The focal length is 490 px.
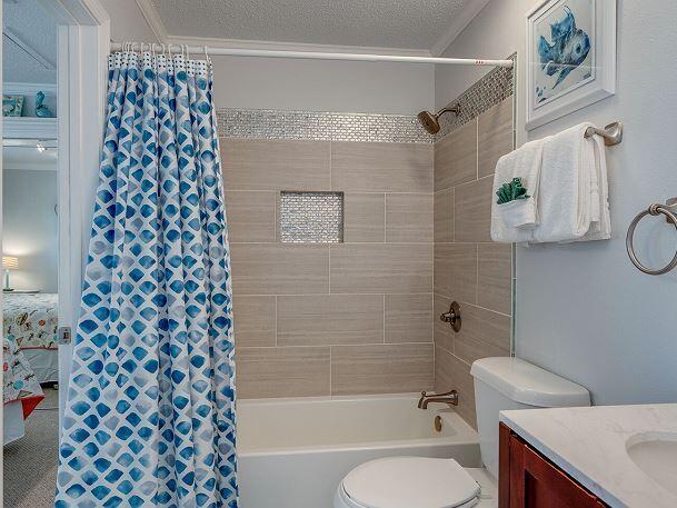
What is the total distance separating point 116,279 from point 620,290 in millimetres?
1543

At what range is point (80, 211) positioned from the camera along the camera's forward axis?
5.49 feet

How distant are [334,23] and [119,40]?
1.12 m

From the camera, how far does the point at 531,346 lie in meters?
1.87

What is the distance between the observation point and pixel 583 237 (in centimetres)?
145

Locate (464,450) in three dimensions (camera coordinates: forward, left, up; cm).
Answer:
(219, -57, -89)

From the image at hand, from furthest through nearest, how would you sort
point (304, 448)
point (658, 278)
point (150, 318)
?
point (304, 448) > point (150, 318) > point (658, 278)

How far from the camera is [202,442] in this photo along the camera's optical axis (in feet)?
5.52

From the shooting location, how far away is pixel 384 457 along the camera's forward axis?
207cm

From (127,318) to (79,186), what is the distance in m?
0.49

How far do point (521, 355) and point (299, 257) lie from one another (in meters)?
1.37

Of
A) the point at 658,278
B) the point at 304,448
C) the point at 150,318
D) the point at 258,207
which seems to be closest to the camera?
the point at 658,278

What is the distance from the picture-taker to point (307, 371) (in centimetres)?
286

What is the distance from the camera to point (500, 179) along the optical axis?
1.81 meters

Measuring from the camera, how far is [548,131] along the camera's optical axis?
5.74 feet

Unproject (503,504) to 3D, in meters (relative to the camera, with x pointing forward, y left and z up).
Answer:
(1.00, -0.34, -0.52)

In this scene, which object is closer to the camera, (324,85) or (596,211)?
(596,211)

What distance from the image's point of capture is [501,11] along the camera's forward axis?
2.12 meters

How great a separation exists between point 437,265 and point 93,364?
6.28 ft

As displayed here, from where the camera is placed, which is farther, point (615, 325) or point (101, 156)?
point (101, 156)

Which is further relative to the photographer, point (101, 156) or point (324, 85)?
point (324, 85)

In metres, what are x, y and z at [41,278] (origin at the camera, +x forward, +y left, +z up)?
(4.69, 2.86, -0.24)

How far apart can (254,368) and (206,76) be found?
167cm
